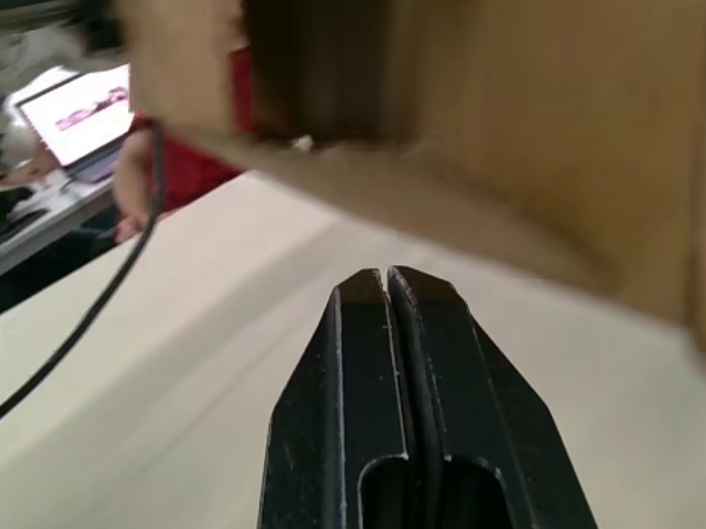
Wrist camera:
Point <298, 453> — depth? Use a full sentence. Point <298, 453> lies at roughly 6 centimetres from the camera.
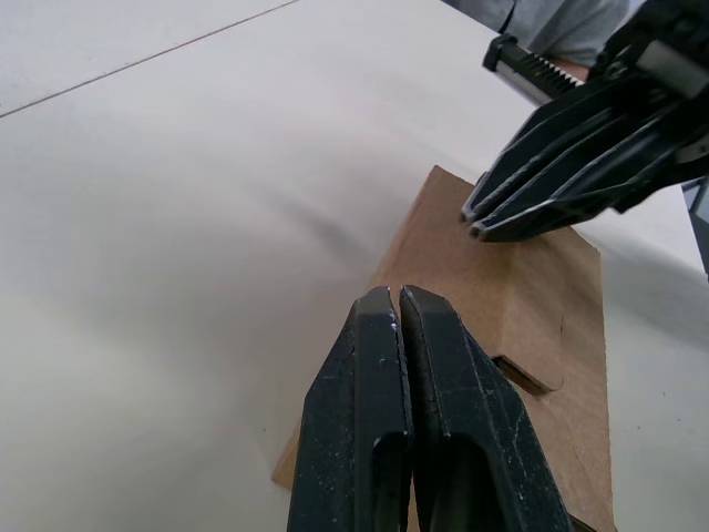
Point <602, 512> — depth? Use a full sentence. Point <602, 512> lies at roughly 10 centimetres from the camera.
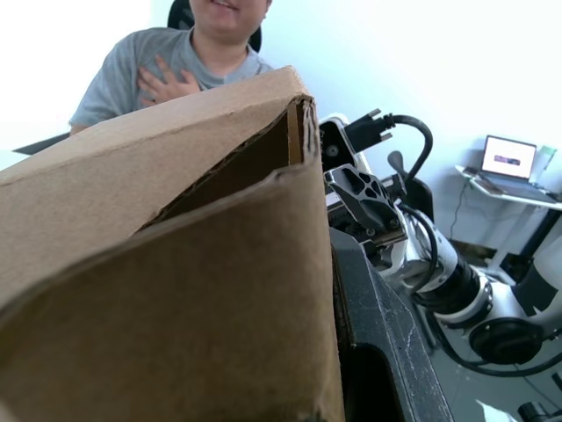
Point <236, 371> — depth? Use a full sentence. Point <236, 371> lies at roughly 6 centimetres from the camera.
